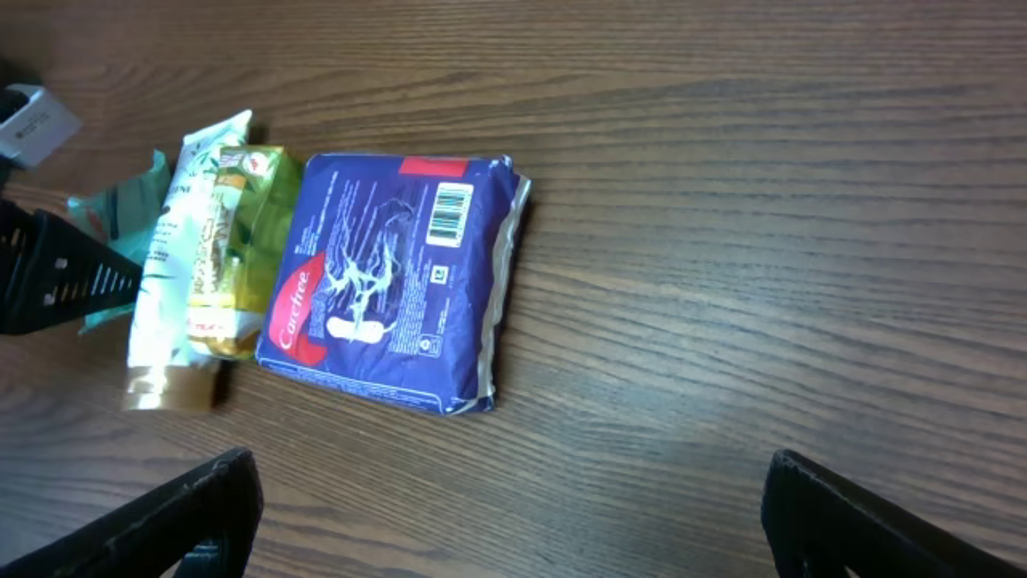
In this photo, the way the packet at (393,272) must go, left or right, to reach the cream Pantene tube is left.
Vertical direction in the photo, the packet to the cream Pantene tube: down.
